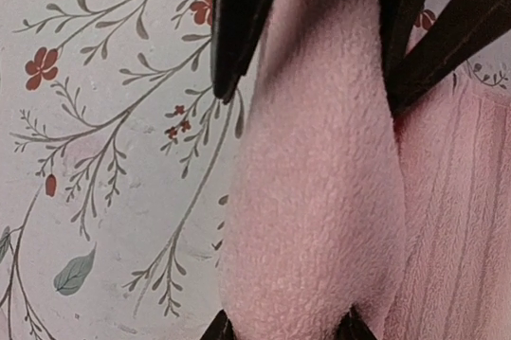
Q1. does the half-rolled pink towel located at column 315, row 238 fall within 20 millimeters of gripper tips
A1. no

